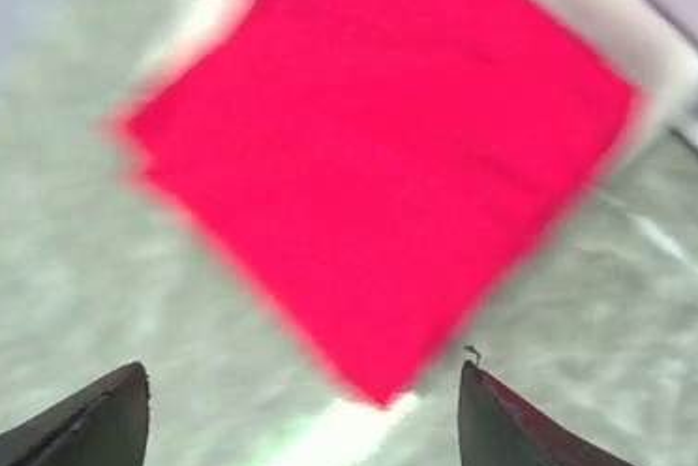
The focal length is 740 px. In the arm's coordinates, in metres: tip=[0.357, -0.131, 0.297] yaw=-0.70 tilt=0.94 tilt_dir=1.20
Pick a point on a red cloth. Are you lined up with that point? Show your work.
Red cloth: at (396, 121)
Where the gripper would land if lowered straight down: (533, 321)
Gap right in the picture ≈ -0.063 m
Gap up in the picture ≈ 0.107 m
Picture right, in the arm's axes = (cos(yaw), sin(yaw)) = (cos(-0.70), sin(-0.70)) = (0.765, -0.644)
Picture up, in the arm's axes = (-sin(yaw), cos(yaw)) = (0.644, 0.765)
Move = gap right × picture right + gap up × picture up = -0.063 × (0.765, -0.644) + 0.107 × (0.644, 0.765) = (0.021, 0.122) m
Target = tip + move = (0.357, -0.131) + (0.021, 0.122) = (0.378, -0.009) m
Distance to move = √(0.021² + 0.122²) = 0.124 m
Lined up (within 0.02 m)? 0.124 ≥ 0.02, so no
